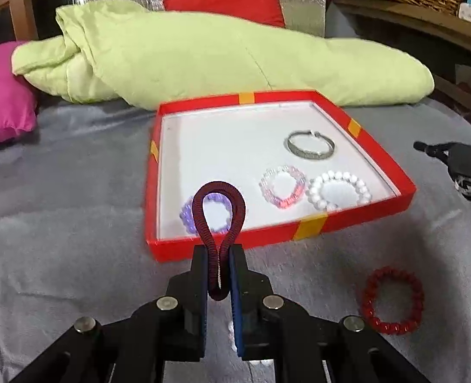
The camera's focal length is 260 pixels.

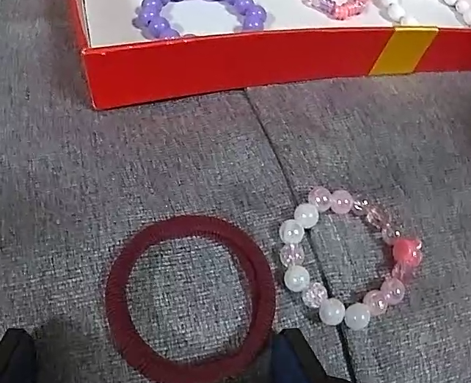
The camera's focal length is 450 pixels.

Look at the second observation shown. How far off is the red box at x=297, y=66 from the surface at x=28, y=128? 10.8 centimetres.
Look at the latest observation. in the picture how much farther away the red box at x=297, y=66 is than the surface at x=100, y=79 2.4 centimetres.
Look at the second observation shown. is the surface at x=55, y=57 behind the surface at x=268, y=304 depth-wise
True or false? True.
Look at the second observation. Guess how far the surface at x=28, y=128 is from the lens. 15.4 centimetres.
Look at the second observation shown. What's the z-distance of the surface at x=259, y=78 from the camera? 17.6 centimetres.
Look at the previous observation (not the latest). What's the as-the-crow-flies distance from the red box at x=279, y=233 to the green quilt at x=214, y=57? 30.0 centimetres.
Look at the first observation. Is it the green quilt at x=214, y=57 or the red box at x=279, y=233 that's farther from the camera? The green quilt.
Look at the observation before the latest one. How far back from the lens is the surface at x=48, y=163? 33.7 centimetres.
